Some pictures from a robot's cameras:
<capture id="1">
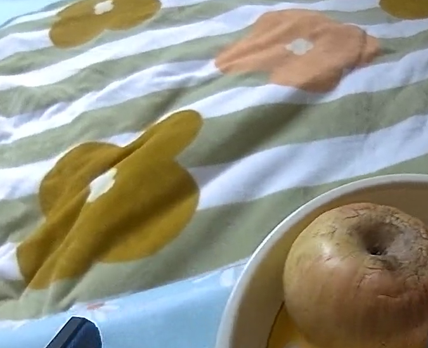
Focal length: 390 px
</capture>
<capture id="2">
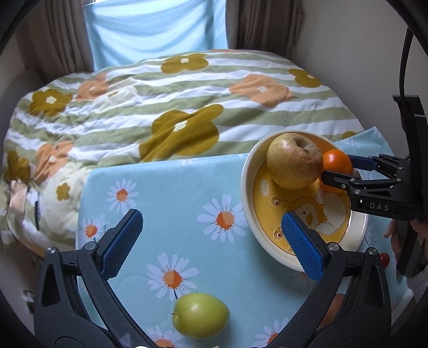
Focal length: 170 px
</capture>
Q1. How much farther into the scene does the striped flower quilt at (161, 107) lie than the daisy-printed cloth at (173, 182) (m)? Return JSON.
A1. {"value_m": 0.383}

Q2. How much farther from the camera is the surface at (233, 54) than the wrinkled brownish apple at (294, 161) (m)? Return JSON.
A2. {"value_m": 0.693}

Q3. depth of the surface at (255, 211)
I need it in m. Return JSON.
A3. {"value_m": 0.186}

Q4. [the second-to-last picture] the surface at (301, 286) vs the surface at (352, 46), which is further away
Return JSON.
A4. {"value": "surface at (352, 46)"}

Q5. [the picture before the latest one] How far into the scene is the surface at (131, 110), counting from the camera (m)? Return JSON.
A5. {"value_m": 0.607}

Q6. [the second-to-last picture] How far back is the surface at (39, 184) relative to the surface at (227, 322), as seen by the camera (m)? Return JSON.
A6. {"value_m": 0.384}

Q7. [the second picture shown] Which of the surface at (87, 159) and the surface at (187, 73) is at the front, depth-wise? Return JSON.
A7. {"value": "surface at (87, 159)"}

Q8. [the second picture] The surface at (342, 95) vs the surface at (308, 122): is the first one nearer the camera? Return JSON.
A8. {"value": false}

